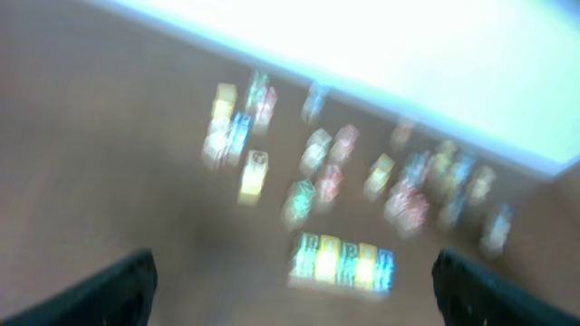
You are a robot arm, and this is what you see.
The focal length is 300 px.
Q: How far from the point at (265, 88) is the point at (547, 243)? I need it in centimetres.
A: 71.6
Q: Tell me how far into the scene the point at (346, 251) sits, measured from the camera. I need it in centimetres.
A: 44.4
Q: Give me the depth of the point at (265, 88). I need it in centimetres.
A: 58.9
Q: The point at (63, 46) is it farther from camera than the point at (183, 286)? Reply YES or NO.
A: YES.
